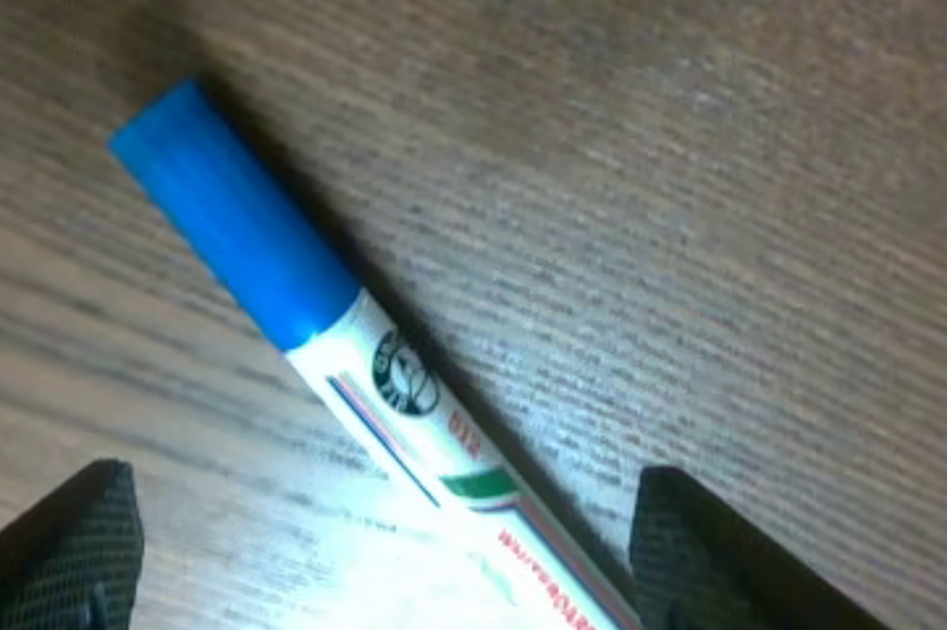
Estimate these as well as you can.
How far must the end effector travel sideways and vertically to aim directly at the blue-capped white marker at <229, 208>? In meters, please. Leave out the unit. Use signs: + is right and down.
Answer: -0.021, -0.022
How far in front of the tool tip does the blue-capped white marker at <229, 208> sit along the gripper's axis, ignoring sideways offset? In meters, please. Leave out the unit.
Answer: 0.030
